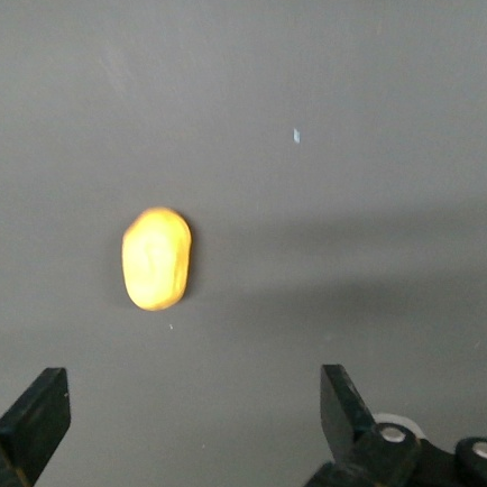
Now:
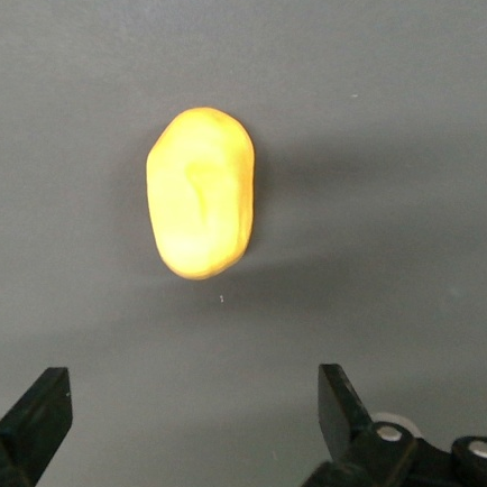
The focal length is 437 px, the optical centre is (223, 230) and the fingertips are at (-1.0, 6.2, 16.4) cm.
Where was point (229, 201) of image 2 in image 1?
[169, 266]
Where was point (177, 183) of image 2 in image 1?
[138, 253]
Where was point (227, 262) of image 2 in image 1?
[166, 302]
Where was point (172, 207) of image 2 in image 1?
[134, 266]
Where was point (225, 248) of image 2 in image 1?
[165, 294]
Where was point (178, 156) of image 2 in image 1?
[140, 238]
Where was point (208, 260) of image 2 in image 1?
[154, 301]
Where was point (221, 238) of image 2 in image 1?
[162, 288]
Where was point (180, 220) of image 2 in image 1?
[138, 275]
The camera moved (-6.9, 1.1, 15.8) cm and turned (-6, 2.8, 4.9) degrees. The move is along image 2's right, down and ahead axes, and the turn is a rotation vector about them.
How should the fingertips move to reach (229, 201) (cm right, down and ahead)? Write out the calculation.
Match in image 1: (169, 266)
Lens distortion: small
With the camera's turn undone = (169, 266) rotated by (6, -2.8, -4.9) degrees = (149, 226)
Disparity in x = 149 - 229 = -80 px
Pixels from centre = 149 - 223 = -74 px
Depth = (focal length · move right - pixels from centre · move ahead) / disparity = (437 · (-6.9) - (-74) · 15.8) / (-80) = (-3015.3 - (-1169.2)) / (-80) = -1846.1 / (-80) = 23.1 cm
Right of the camera = (x - centre x) · depth / focal length = (229 - 223) · 23.1 / 437 = 0.3 cm
Down from the camera = (y - centre y) · depth / focal length = (201 - 230) · 23.1 / 437 = -1.5 cm
Offset = (right, down, depth) - fingertips = (0.3, -1.5, 23.1) - (-1.0, 6.2, 16.4) = (1.3, -7.7, 6.7) cm
Would closing now pinch that exact spot? no
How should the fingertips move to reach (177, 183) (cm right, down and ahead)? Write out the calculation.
Match in image 1: (138, 253)
Lens distortion: small
With the camera's turn undone = (138, 253) rotated by (6, -2.8, -4.9) degrees = (116, 215)
Disparity in x = 116 - 177 = -61 px
Pixels from centre = 116 - 223 = -107 px
Depth = (focal length · move right - pixels from centre · move ahead) / disparity = (437 · (-6.9) - (-107) · 15.8) / (-61) = (-3015.3 - (-1690.6)) / (-61) = -1324.7 / (-61) = 21.7 cm
Right of the camera = (x - centre x) · depth / focal length = (177 - 223) · 21.7 / 437 = -2.3 cm
Down from the camera = (y - centre y) · depth / focal length = (183 - 230) · 21.7 / 437 = -2.3 cm
Offset = (right, down, depth) - fingertips = (-2.3, -2.3, 21.7) - (-1.0, 6.2, 16.4) = (-1.3, -8.5, 5.3) cm
Would closing now pinch that exact spot? no
